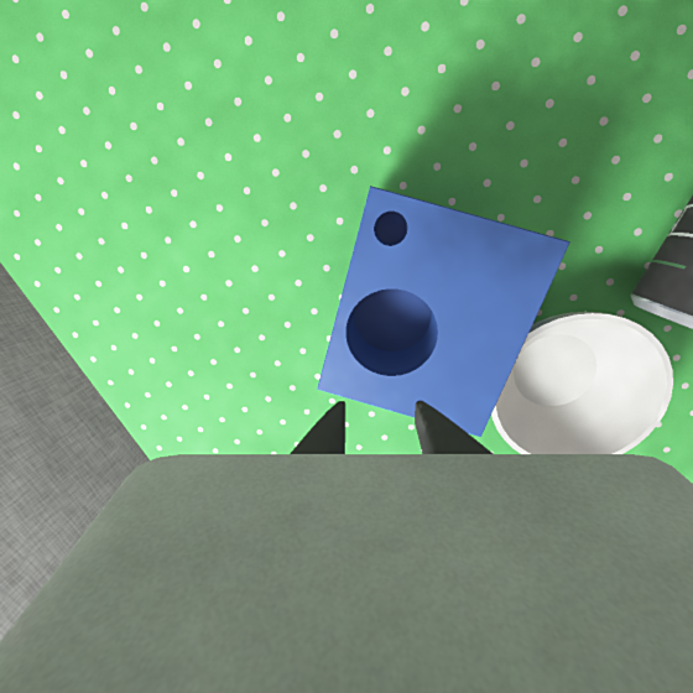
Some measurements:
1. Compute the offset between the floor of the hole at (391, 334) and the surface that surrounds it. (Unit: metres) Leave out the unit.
0.034
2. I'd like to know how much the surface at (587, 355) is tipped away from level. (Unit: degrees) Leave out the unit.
2
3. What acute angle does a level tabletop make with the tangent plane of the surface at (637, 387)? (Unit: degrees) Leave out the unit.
65
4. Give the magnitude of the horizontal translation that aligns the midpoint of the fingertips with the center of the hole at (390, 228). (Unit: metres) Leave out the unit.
0.056
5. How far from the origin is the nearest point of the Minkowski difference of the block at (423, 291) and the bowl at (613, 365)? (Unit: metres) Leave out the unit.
0.006
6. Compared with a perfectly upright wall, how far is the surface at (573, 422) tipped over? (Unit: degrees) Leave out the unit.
40
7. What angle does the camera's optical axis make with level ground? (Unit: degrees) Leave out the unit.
69
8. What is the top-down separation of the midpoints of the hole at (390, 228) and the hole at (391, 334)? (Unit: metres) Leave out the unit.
0.047
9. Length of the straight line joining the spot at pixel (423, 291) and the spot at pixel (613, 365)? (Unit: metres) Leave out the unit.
0.146
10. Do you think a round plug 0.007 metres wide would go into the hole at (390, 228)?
Yep
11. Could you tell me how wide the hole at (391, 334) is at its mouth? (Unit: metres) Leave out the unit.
0.042
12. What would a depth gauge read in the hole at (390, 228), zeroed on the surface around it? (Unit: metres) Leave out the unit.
0.016
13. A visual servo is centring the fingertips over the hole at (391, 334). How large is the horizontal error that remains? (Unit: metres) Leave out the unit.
0.010
